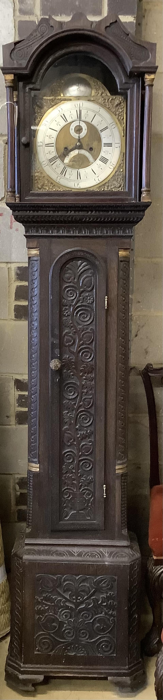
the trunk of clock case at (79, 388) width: 0.33 metres.
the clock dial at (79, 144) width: 0.28 metres.
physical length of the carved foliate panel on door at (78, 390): 0.92 metres.
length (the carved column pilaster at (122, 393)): 0.97 metres.
